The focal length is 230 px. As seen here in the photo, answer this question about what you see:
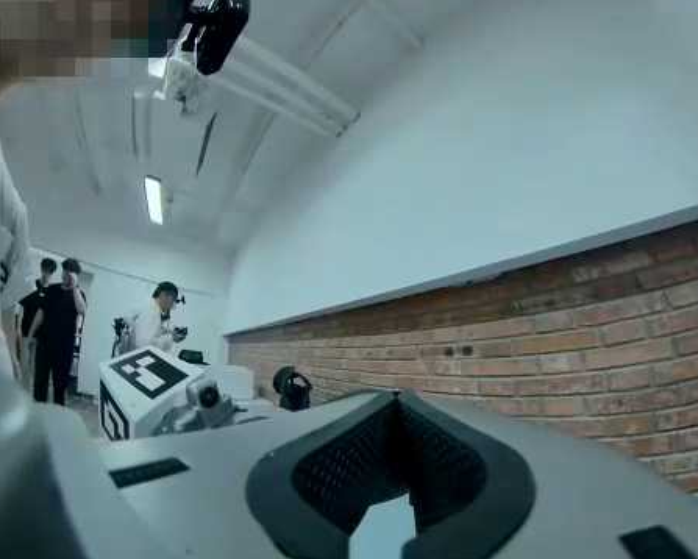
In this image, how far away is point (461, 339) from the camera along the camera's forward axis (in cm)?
73.1

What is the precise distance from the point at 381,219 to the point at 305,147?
1.855 meters

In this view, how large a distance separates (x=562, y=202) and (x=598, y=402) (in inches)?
21.04

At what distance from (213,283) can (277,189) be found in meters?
2.228

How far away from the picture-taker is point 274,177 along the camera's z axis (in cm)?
285.0

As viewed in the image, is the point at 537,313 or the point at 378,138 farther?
the point at 378,138

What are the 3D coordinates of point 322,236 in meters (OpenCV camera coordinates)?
(-0.176, -0.278, 1.544)

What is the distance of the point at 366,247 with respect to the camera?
112.0 cm

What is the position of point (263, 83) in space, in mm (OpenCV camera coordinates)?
(-741, -1519, 1555)

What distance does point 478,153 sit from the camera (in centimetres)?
69.4

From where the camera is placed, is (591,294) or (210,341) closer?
(591,294)

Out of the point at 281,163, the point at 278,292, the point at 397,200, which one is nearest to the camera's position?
the point at 397,200

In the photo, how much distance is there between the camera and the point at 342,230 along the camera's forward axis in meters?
1.351

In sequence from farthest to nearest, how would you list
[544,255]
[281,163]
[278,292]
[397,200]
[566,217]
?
[281,163] → [278,292] → [397,200] → [544,255] → [566,217]

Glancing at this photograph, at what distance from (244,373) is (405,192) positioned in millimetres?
2036

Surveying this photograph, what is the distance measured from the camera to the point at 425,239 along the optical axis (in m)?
0.819

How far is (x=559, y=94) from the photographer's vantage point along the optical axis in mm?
453

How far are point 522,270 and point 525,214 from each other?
0.605 ft

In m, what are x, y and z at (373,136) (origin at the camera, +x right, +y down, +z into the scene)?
(0.130, -0.907, 1.369)

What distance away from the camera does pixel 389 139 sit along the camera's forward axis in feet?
3.954

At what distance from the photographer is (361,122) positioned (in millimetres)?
1585

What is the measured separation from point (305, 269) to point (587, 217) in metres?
1.522

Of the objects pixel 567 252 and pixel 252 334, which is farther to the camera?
pixel 252 334
